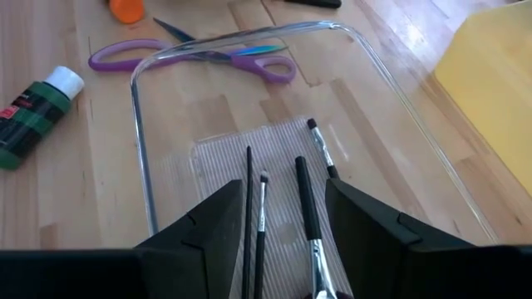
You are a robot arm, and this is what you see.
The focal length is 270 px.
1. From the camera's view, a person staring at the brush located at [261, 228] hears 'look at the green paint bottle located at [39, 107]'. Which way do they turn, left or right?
left
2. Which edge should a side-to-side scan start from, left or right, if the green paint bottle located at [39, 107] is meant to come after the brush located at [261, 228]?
right
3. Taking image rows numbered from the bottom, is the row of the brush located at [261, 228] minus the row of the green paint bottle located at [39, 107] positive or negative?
negative
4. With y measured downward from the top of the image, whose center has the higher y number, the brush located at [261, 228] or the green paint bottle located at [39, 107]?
the brush
